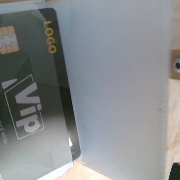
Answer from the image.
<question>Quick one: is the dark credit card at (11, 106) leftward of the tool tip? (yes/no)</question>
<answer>Yes.</answer>
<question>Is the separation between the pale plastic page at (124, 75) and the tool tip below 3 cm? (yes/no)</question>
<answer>No.</answer>
